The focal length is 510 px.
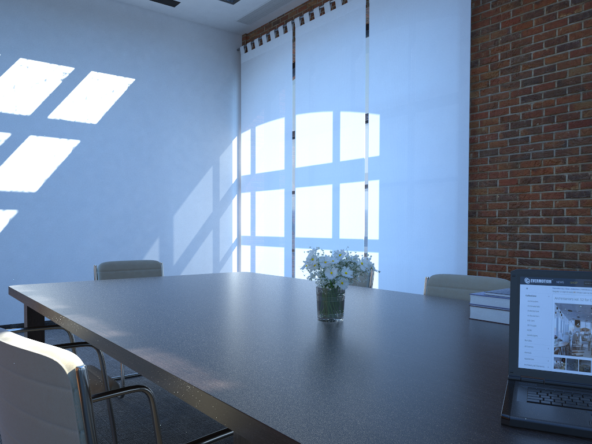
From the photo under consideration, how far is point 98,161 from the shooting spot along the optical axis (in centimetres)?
629

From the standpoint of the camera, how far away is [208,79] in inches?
283

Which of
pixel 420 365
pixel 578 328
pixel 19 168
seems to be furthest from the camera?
pixel 19 168

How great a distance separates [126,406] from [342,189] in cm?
333

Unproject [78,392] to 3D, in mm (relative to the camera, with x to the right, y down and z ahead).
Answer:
(-459, 316, 1082)

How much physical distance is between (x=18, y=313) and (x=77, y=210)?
1342 millimetres

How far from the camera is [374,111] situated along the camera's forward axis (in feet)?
17.6

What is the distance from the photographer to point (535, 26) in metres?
4.08

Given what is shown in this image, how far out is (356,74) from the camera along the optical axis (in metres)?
5.55

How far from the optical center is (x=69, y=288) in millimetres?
3175

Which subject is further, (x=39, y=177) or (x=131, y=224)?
(x=131, y=224)

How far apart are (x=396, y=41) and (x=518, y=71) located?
1372mm

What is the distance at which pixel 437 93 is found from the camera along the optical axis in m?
4.73

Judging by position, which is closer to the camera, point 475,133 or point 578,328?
point 578,328

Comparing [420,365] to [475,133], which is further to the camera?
[475,133]

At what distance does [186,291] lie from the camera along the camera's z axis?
119 inches

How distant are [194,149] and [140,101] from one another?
36.7 inches

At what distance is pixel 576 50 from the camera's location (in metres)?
3.84

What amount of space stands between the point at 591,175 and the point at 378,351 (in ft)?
9.91

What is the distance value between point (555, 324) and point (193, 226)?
6.25m

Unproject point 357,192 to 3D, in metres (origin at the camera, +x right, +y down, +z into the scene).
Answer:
(0.67, -0.54, 5.57)

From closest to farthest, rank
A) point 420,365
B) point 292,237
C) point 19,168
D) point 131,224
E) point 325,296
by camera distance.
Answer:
point 420,365
point 325,296
point 19,168
point 131,224
point 292,237

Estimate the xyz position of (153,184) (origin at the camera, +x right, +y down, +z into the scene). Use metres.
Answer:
(-1.87, -0.77, 6.73)
